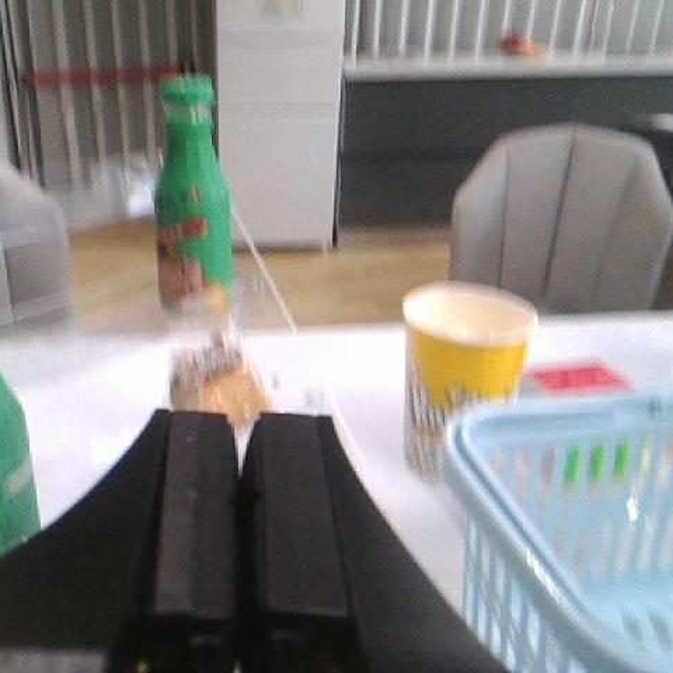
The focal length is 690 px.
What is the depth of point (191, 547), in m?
0.081
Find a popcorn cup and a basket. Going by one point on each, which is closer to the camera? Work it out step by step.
Popcorn cup: at (490, 316), depth ≈ 66.5 cm
Basket: at (571, 487), depth ≈ 49.9 cm
Compare the depths: 49.9 < 66.5
Answer: basket
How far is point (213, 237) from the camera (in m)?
0.562
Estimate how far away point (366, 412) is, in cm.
81.2
